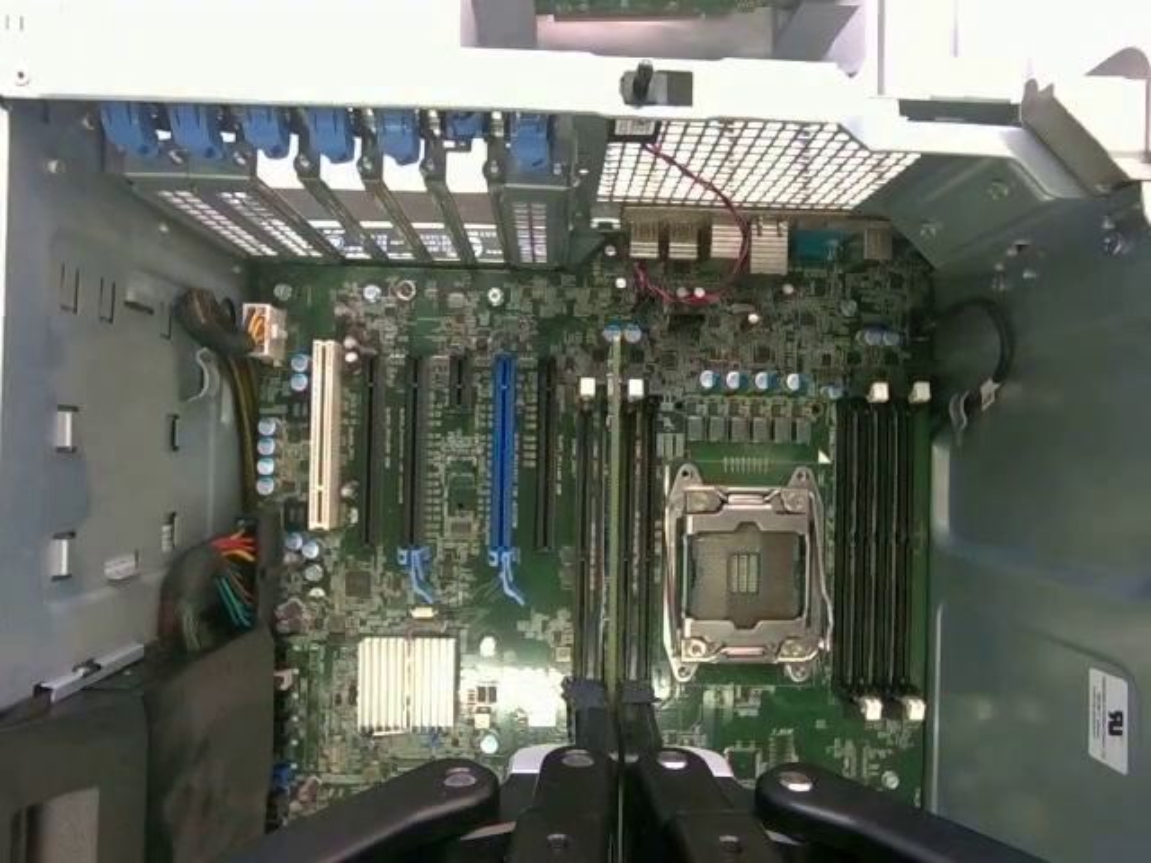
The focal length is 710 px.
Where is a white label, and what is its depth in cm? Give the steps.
Position in the image: (1108, 723)
Opposite edges: (1108, 675), (1108, 766)
Size in the image = 766 - 675 = 91 px
Actual size ~ 2.9 cm
Depth = focal length * actual size / size in the image = 710 * 2.9 / 91 = 22.6 cm
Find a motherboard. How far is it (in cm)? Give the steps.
Position in the image: (461, 421)
Opposite edges: (286, 535), (924, 521)
Size in the image = sqrt((924 - 286)**2 + (535 - 521)**2) = 638 px
Actual size ~ 30.5 cm
Depth = focal length * actual size / size in the image = 710 * 30.5 / 638 = 33.9 cm
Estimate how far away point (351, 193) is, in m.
0.24
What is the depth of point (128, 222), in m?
0.24
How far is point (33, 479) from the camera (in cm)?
20.0
